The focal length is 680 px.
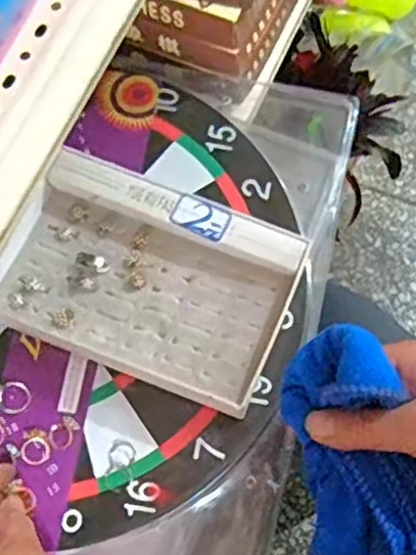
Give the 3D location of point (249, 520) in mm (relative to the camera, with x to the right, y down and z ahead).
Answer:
(27, 157, 427)

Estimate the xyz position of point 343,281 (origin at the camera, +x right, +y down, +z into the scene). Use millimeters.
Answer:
(224, 8, 1108)

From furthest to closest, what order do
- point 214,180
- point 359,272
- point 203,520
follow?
point 359,272, point 214,180, point 203,520

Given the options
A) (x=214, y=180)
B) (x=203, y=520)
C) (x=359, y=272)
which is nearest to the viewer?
(x=203, y=520)

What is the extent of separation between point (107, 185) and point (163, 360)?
0.122 meters

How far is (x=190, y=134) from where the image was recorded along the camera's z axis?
1.722 ft

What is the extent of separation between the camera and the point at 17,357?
1.552 feet

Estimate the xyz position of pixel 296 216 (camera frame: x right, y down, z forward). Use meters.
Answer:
(0.065, -0.044, 0.497)

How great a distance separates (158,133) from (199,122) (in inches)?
1.28

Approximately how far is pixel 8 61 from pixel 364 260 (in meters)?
0.862

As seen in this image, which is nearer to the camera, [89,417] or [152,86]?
[89,417]

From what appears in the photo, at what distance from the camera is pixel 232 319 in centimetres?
45.0

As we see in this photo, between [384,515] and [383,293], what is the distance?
2.617 feet

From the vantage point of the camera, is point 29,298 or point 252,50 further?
point 252,50

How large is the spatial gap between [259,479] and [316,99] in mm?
287

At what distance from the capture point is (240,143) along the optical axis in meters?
0.518

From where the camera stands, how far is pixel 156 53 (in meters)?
0.559

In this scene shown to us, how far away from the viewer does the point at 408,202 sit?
114.7cm

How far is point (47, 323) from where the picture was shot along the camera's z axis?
451 mm

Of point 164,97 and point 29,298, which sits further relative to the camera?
point 164,97

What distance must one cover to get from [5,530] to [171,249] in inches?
7.98

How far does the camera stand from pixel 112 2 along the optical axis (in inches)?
13.97

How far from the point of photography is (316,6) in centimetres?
96.7
